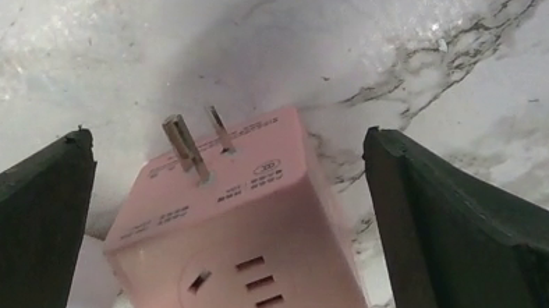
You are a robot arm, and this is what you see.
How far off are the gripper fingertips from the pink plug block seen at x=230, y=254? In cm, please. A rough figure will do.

3 cm

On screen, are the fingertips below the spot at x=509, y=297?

no

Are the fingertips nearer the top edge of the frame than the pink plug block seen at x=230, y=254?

yes

